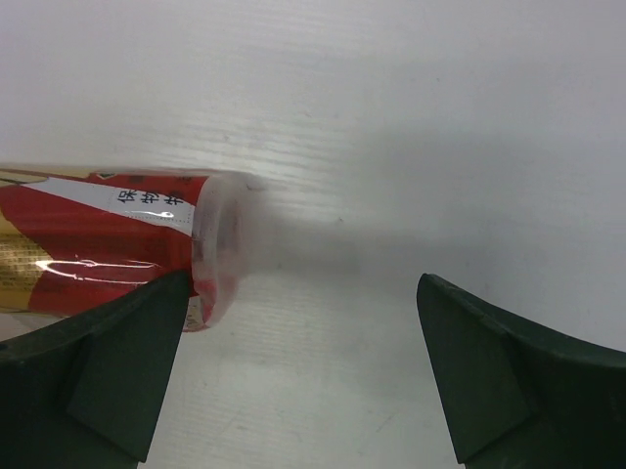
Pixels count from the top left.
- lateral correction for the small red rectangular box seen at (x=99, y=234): Left.
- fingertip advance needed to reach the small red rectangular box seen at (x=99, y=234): 0.008 m.
